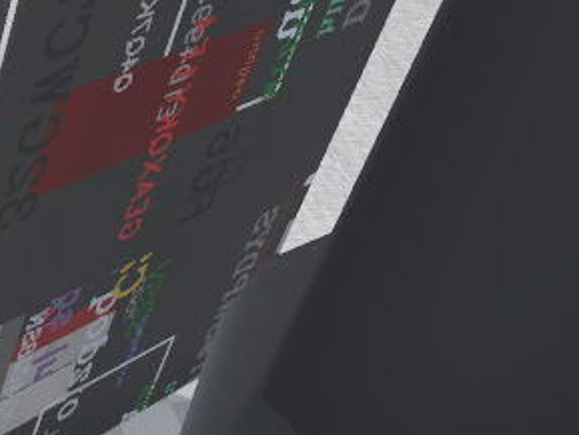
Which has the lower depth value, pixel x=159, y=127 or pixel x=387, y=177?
pixel x=387, y=177
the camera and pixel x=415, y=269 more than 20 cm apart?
yes
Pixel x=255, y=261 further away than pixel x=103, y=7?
yes
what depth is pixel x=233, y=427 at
32.1 cm
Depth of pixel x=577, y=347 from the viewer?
26.7 cm
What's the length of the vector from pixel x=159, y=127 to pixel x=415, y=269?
11.3 cm
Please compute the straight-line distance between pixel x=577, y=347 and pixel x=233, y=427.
8.8 cm
